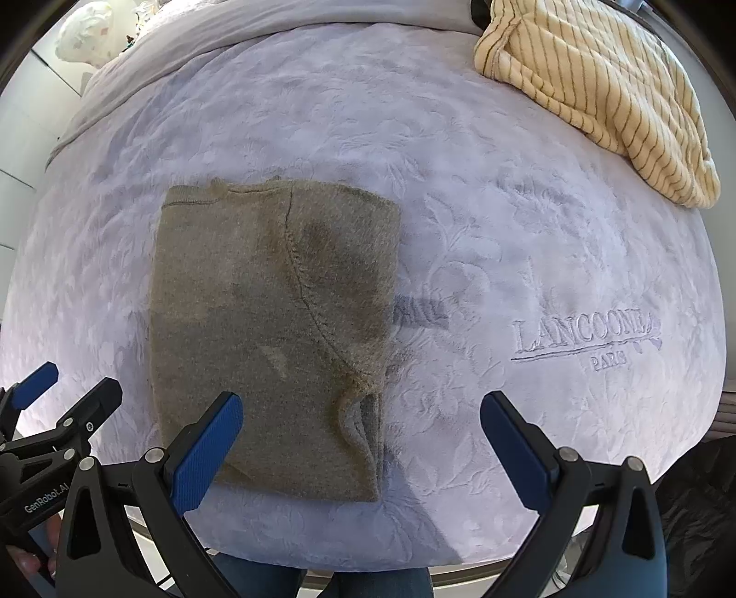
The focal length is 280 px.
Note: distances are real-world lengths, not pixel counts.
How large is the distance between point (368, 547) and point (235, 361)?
21.0 cm

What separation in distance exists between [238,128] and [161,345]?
0.927 ft

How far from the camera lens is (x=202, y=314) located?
0.716 feet

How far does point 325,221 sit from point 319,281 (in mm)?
51

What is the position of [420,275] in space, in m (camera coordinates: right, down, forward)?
(0.053, -0.034, 0.243)

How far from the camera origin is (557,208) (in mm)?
231

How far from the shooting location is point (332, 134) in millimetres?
273

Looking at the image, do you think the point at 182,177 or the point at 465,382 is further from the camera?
the point at 182,177

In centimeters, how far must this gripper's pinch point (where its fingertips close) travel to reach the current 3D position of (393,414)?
11.0

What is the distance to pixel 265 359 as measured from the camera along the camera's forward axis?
0.21 meters

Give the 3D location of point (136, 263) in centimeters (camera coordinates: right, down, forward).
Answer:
(-28.1, -6.3, 26.8)

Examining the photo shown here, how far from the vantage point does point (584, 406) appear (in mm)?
201

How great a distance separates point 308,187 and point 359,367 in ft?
0.56

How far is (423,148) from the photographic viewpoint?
0.857 ft

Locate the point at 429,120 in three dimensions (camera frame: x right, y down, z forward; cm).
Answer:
(8.0, -22.4, 26.4)

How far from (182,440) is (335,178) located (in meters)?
0.27

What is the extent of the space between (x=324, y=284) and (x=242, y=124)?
0.27 m

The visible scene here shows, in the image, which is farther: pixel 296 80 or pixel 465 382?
pixel 296 80

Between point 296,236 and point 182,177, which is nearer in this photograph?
point 296,236

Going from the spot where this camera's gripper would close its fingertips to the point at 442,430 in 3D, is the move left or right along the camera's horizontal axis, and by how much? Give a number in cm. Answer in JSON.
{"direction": "right", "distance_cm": 6.9}

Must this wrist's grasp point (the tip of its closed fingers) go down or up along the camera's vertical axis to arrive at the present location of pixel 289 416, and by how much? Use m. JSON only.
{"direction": "down", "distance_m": 0.044}

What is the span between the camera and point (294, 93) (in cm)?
28.5

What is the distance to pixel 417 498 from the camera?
8.11 inches

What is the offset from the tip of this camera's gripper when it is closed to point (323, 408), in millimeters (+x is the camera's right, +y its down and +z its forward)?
(-30, 37, 81)

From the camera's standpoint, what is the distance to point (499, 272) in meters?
0.24
